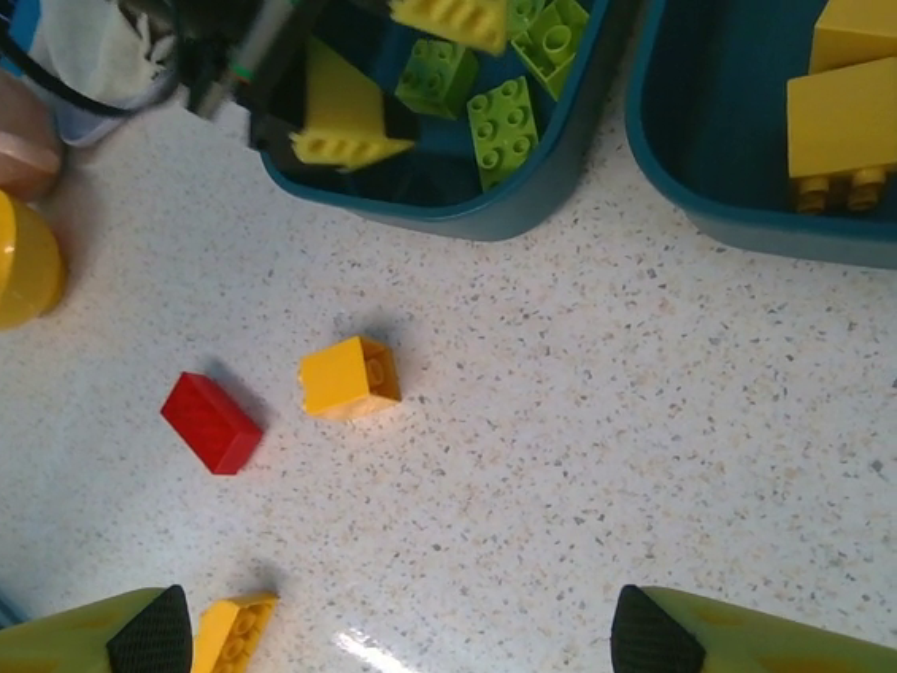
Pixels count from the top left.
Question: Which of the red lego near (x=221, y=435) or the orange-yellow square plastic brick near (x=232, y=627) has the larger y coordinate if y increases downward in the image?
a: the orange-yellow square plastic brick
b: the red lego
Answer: a: the orange-yellow square plastic brick

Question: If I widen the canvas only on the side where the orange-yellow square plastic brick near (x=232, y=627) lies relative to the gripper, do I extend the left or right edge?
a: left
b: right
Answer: a: left

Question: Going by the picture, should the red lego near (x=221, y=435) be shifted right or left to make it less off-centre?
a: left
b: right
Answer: b: right

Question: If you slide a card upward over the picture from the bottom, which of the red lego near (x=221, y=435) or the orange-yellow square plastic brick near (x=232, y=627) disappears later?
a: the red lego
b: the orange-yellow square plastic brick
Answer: a: the red lego

